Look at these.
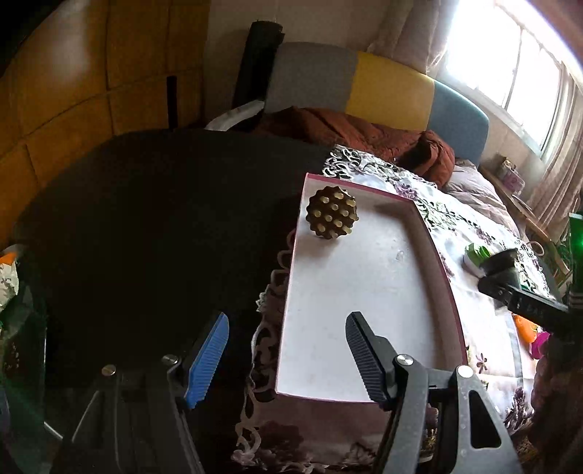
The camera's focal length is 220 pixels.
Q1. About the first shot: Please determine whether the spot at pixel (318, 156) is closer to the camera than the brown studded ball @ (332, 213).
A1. No

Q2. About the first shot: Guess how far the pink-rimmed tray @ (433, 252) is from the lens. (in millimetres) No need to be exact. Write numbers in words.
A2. Two hundred fifty-eight millimetres

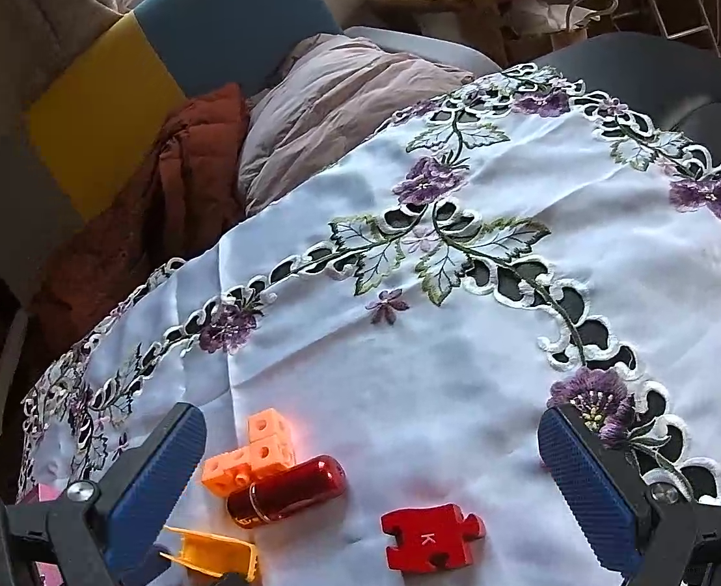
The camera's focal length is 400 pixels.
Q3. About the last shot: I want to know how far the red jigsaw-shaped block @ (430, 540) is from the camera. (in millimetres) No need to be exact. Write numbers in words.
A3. One hundred fifty-six millimetres

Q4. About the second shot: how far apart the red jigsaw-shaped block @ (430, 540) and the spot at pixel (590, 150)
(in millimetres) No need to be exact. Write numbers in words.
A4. Two hundred ninety-eight millimetres

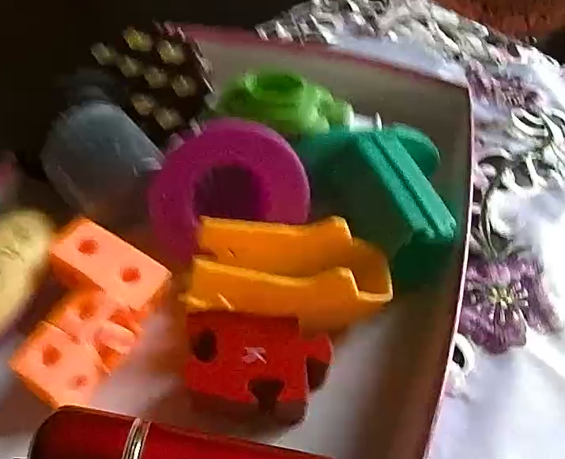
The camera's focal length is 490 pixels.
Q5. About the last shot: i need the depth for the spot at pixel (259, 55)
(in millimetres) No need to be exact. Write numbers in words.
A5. Two hundred eighty-six millimetres

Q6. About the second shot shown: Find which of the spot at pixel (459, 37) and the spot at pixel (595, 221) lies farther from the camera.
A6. The spot at pixel (459, 37)

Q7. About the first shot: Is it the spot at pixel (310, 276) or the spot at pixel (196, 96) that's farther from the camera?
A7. The spot at pixel (196, 96)

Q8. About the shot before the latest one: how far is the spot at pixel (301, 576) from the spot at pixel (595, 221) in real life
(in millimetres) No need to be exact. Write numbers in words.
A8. Two hundred eighty-four millimetres

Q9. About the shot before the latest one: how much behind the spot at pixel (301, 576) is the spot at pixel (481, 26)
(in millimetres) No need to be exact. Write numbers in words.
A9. Four hundred sixty-six millimetres

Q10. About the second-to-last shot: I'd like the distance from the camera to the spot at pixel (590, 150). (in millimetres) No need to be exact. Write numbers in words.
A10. Two hundred seventy-one millimetres

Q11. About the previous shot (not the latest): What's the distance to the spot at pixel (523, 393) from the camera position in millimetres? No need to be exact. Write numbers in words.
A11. One hundred ninety-three millimetres

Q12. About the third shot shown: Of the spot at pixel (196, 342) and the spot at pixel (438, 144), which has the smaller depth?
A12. The spot at pixel (196, 342)

